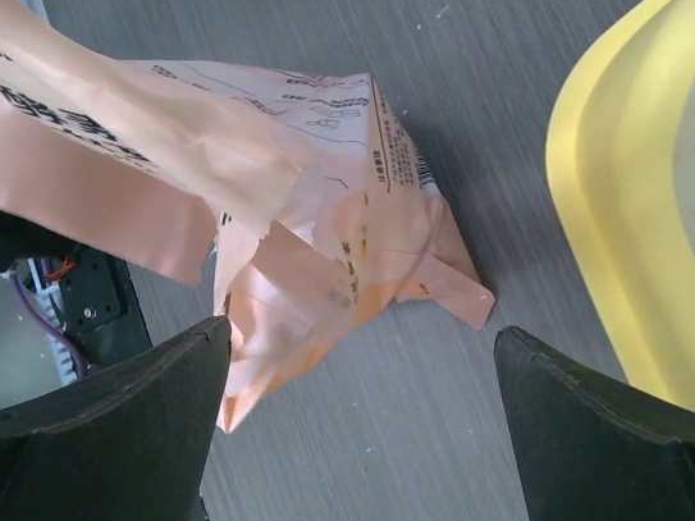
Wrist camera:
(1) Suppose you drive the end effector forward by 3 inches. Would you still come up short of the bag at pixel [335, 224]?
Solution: No
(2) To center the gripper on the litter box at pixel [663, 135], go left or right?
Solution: right
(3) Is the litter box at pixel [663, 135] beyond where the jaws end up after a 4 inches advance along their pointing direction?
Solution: No
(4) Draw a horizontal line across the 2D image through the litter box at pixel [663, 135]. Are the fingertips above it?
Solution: No
